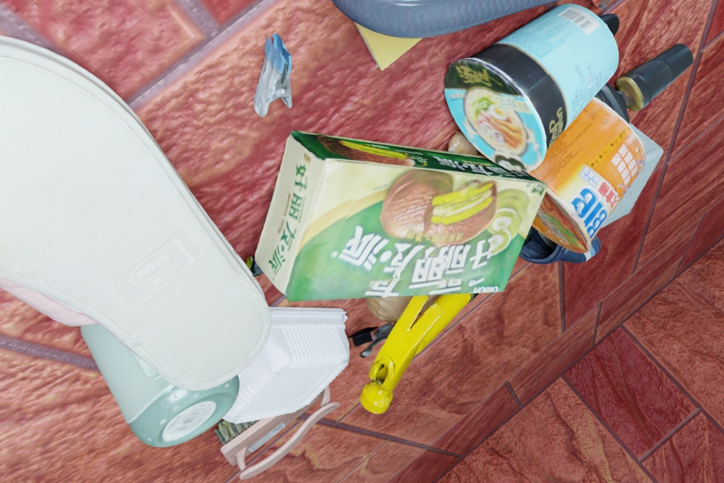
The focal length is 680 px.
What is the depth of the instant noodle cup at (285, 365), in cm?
72.8
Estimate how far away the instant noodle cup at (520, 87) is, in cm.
57.4
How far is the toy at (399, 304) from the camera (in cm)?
69.6
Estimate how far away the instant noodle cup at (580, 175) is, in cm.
70.7
